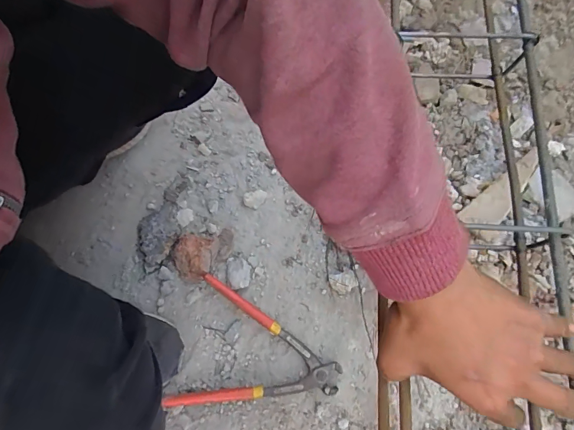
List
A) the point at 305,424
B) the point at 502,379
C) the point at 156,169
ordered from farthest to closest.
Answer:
1. the point at 156,169
2. the point at 305,424
3. the point at 502,379

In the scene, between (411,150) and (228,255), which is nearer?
(411,150)

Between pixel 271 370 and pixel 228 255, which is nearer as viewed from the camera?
pixel 271 370

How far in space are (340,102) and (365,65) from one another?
19mm

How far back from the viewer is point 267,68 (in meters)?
0.165

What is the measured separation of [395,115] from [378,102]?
0.011 m

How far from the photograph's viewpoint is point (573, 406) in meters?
0.238

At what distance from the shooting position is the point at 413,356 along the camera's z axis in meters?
0.240

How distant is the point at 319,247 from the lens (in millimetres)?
551

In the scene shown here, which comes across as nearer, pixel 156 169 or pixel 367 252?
pixel 367 252

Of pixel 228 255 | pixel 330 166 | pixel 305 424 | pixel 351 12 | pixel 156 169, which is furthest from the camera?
pixel 156 169

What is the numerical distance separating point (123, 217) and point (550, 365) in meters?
0.536

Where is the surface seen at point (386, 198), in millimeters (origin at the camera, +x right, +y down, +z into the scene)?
(51, -9, 191)

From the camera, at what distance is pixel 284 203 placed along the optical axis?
0.573 m

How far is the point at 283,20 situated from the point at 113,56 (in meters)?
0.270

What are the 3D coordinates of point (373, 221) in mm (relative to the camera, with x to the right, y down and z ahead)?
(46, 3, 196)

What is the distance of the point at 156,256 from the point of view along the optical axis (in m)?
0.524

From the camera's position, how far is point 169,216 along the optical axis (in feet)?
1.835

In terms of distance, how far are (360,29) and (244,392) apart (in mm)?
425

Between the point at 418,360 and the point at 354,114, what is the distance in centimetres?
16.3

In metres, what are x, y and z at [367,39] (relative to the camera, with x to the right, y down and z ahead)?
(0.037, -0.079, 0.168)

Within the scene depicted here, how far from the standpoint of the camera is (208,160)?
0.599 metres

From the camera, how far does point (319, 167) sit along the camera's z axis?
0.199 m
